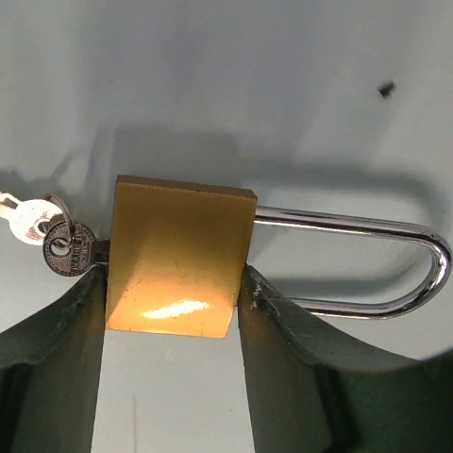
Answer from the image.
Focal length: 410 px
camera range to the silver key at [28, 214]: 138 mm
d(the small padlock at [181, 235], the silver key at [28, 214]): 53 mm
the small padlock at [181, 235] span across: 44 mm
